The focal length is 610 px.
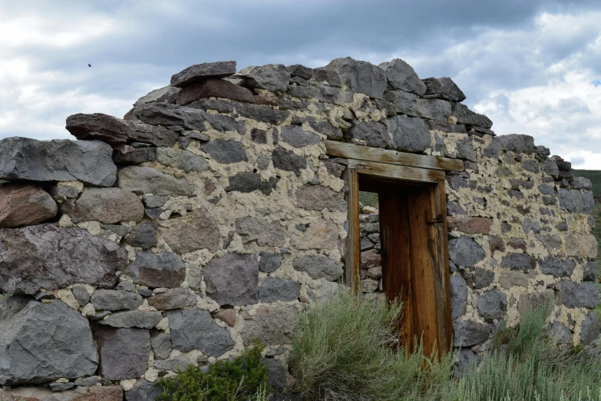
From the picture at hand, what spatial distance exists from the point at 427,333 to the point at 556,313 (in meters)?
1.70

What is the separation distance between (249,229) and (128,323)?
101 cm

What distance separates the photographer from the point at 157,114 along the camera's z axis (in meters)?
3.93

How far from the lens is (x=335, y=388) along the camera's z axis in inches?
156

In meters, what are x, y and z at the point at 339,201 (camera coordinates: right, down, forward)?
(0.29, 0.01, 4.58)

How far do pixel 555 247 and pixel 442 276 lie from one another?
177 cm

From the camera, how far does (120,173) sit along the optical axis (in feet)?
12.2

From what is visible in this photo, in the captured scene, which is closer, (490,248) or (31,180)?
(31,180)

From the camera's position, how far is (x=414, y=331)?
5.39m

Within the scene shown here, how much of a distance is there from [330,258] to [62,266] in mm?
1868

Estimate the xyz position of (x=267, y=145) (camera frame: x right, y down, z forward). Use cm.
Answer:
(-23, -39, 432)

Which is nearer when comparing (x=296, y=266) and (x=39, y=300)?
(x=39, y=300)

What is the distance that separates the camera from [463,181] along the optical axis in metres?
5.50

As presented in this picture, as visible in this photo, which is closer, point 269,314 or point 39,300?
point 39,300

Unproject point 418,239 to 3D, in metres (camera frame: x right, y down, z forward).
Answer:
(1.05, 0.34, 5.45)

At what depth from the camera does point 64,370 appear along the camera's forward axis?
3.33 metres

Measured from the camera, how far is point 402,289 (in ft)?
18.0

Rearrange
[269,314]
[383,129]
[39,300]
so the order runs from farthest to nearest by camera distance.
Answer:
[383,129]
[269,314]
[39,300]

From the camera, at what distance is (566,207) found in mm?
6539

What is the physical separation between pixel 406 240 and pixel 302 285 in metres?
1.61

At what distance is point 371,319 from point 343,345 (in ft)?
1.06

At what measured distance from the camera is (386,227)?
5777mm

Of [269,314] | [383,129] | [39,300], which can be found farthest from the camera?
[383,129]
